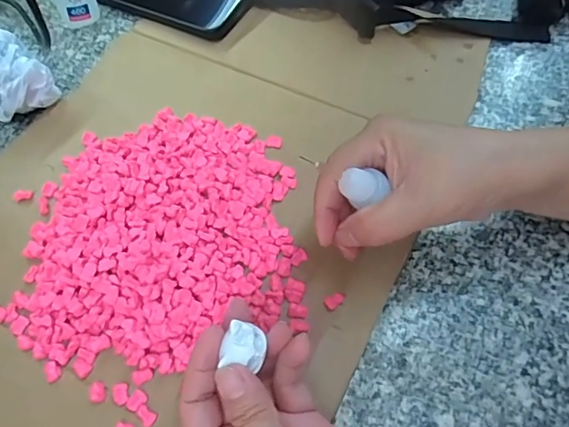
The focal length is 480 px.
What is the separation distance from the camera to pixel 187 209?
0.32 meters

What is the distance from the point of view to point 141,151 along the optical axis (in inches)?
13.54

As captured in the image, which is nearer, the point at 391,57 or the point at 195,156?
the point at 195,156

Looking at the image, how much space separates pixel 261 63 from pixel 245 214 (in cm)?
15.6

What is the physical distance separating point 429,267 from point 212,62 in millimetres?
249

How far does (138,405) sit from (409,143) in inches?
8.22

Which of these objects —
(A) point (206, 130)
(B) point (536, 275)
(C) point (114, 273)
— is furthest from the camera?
(A) point (206, 130)

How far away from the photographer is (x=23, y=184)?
344 millimetres

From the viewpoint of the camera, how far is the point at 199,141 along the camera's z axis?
0.35 m

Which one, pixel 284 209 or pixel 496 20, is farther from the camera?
pixel 496 20

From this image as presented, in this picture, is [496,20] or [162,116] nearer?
[162,116]

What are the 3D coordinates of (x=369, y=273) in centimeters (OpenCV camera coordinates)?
(5.4, 3.8, 30.8)

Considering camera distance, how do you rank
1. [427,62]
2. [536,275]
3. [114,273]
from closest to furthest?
[114,273]
[536,275]
[427,62]

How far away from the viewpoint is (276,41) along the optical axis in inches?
16.55

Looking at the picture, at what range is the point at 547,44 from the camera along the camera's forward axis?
421 mm

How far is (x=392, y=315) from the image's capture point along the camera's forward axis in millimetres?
301

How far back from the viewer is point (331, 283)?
11.85 inches

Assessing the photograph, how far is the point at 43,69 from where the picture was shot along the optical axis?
1.152 ft

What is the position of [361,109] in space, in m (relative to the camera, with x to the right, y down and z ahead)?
(0.061, -0.082, 0.383)

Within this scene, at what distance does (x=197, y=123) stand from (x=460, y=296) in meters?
0.22

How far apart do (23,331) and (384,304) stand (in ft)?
0.74

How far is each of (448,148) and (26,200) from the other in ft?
0.94

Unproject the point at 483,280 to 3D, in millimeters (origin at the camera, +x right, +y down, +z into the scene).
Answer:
(127, 43, 312)
